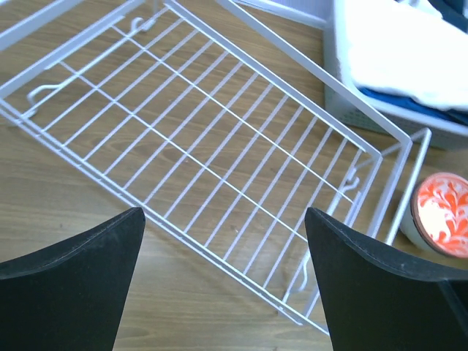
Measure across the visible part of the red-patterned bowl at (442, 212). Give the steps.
Physical size ≈ 10.8 cm
Opposite edges: (433, 173), (433, 251)
Size in pixels = 251 − 173 = 78 px
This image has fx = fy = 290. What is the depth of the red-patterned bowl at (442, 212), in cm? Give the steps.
Distance from the camera = focal length × physical size ÷ size in pixels = 290 × 10.8 ÷ 78 = 40.2 cm
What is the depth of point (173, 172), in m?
0.371
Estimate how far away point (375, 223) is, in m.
0.310
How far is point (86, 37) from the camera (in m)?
0.351
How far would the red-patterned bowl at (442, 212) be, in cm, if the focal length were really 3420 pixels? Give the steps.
Distance from the camera = focal length × physical size ÷ size in pixels = 3420 × 10.8 ÷ 78 = 473.5 cm
